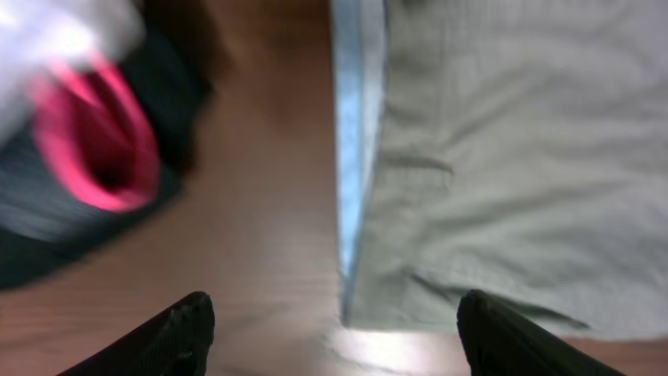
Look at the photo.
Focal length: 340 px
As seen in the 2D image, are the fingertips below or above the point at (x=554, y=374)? In the 2D image, the fingertips are above the point at (x=554, y=374).
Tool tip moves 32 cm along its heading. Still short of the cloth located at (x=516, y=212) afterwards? No.
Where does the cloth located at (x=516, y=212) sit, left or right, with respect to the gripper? Right, I think.
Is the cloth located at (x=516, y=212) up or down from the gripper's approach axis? Move down.
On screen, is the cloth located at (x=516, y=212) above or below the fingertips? The cloth located at (x=516, y=212) appears above the fingertips in the 2D image.
